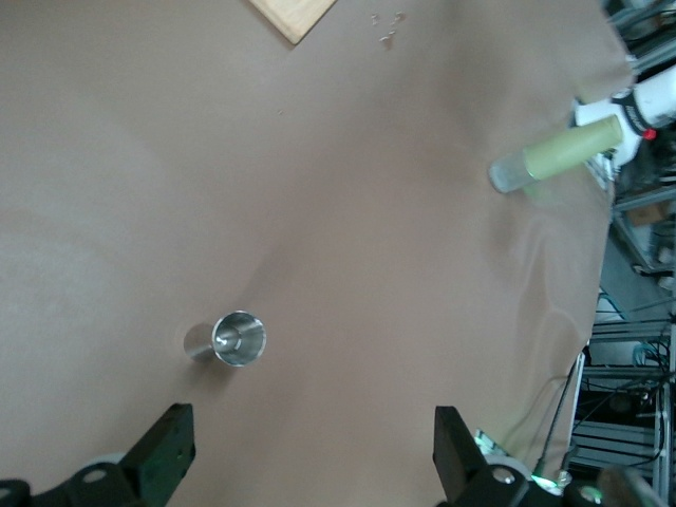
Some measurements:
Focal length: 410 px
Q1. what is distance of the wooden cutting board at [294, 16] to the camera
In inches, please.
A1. Roughly 23.4 in from the viewpoint.

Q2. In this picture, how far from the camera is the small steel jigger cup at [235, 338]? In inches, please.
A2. Estimated at 14.9 in.

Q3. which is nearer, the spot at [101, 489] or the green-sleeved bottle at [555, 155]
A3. That's the spot at [101, 489].

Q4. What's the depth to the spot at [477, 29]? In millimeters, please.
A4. I'd estimate 925 mm.

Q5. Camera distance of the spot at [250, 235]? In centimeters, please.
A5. 50.8 cm.

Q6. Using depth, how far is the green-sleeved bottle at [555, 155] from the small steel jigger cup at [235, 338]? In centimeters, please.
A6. About 65.1 cm.

